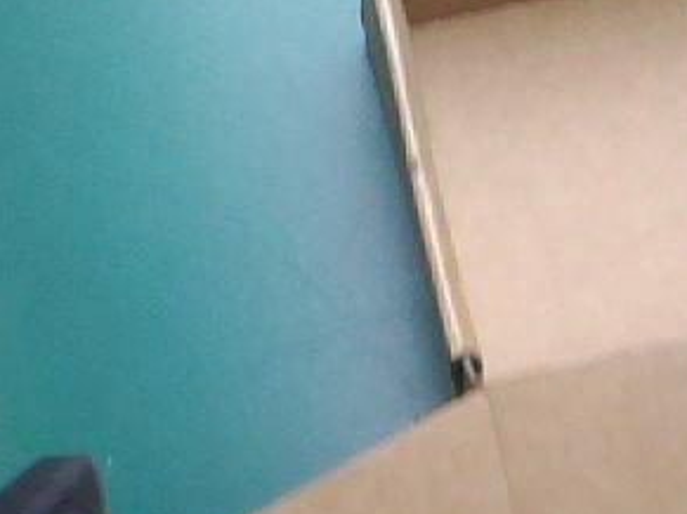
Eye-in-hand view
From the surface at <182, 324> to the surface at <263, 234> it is 0.048 metres.
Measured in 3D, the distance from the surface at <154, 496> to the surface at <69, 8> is 0.220 metres.
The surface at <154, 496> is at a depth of 0.443 metres.
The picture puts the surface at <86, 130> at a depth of 0.499 metres.
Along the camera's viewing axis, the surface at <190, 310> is 0.467 metres out.
